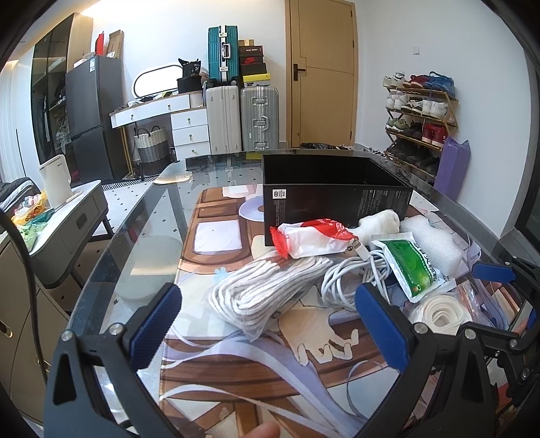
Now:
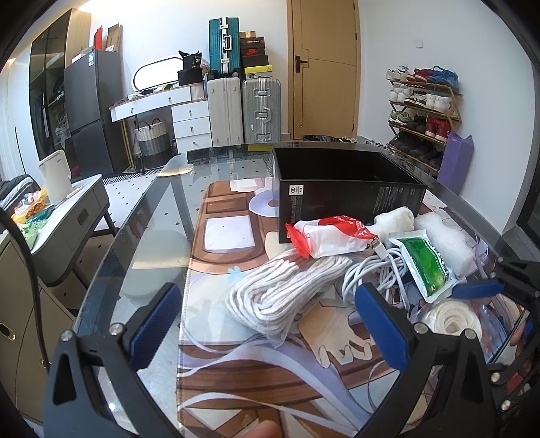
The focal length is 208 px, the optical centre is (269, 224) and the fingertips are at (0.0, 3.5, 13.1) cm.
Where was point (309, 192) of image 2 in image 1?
[293, 196]
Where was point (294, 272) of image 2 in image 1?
[275, 271]
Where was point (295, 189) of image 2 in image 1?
[278, 193]
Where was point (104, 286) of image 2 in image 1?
[98, 285]
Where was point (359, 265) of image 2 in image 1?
[339, 265]
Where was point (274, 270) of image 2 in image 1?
[256, 270]
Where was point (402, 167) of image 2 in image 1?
[395, 173]
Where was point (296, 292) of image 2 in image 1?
[273, 290]
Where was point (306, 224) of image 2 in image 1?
[287, 226]
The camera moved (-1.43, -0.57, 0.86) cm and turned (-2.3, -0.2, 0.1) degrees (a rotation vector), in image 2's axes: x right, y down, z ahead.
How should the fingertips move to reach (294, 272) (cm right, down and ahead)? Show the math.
In image 1: (275, 271)
Lens distortion: small
Without the rotation = (275, 271) rotated by (2.3, 0.2, -0.1) degrees = (276, 262)
Parallax in x = 276 − 294 = -18 px
Pixels from centre = 276 − 269 = 7 px
Depth = (focal length × move right − pixels from centre × move ahead) ÷ parallax = (208 × (-1.43) − 7 × 0.86) ÷ (-18) = (-297.44 − 6.02) ÷ (-18) = -303.46 ÷ (-18) = 16.9 cm
Right of the camera = (x − centre x) × depth ÷ focal length = (294 − 269) × 16.9 ÷ 208 = 2.0 cm
Down from the camera = (y − centre y) × depth ÷ focal length = (272 − 224) × 16.9 ÷ 208 = 3.9 cm
Offset = (right, down, depth) − fingertips = (2.0, 3.9, 16.9) − (0.0, 3.5, 13.1) = (2.0, 0.4, 3.8) cm
Between the fingers? no
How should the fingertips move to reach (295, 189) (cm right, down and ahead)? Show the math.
In image 1: (278, 193)
Lens distortion: small
Without the rotation = (278, 193) rotated by (2.3, 0.2, -0.1) degrees = (279, 184)
Parallax in x = 279 − 295 = -16 px
Pixels from centre = 279 − 269 = 10 px
Depth = (focal length × move right − pixels from centre × move ahead) ÷ parallax = (208 × (-1.43) − 10 × 0.86) ÷ (-16) = (-297.44 − 8.6) ÷ (-16) = -306.04 ÷ (-16) = 19.1 cm
Right of the camera = (x − centre x) × depth ÷ focal length = (295 − 269) × 19.1 ÷ 208 = 2.4 cm
Down from the camera = (y − centre y) × depth ÷ focal length = (189 − 224) × 19.1 ÷ 208 = -3.2 cm
Offset = (right, down, depth) − fingertips = (2.4, -3.2, 19.1) − (0.0, 3.5, 13.1) = (2.4, -6.7, 6.0) cm
Between the fingers? no
